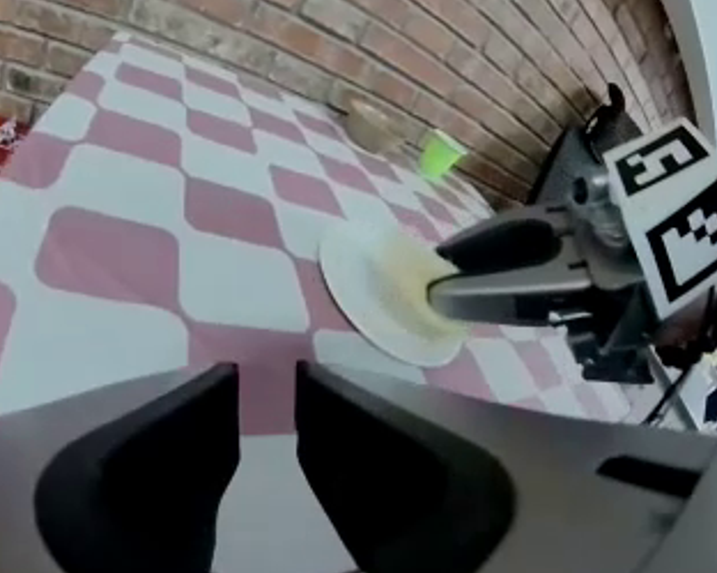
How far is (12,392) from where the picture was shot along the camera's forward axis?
0.108 m

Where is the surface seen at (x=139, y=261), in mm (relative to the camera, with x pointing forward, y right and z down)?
(188, -134, -11)

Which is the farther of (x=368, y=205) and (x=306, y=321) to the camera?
(x=368, y=205)

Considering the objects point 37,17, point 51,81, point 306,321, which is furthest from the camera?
point 51,81

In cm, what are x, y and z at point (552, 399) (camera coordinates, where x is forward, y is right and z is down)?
(40.0, 22.2, 13.3)

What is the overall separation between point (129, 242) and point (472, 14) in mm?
710

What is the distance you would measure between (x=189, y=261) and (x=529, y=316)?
220 millimetres

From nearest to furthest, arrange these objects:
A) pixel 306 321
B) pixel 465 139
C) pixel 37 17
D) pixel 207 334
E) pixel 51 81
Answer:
pixel 207 334 < pixel 306 321 < pixel 37 17 < pixel 51 81 < pixel 465 139

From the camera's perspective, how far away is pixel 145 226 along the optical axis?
20.4cm

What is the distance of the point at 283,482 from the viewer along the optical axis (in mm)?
173

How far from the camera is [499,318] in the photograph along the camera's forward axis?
228mm

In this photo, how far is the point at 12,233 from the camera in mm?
137

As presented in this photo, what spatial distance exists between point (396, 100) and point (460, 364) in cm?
53.6

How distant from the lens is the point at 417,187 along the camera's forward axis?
1.943ft

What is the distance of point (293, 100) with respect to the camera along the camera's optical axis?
1.768 feet

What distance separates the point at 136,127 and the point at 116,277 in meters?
0.176

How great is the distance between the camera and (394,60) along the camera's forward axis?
571mm

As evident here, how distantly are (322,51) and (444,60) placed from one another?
25.8 centimetres

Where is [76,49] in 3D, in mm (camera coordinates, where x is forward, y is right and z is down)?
(343, -432, -358)

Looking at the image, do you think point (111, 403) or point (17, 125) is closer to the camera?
point (111, 403)

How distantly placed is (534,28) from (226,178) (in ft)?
2.465

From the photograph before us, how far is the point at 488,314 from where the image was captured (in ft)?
0.751

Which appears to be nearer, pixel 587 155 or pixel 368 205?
pixel 368 205
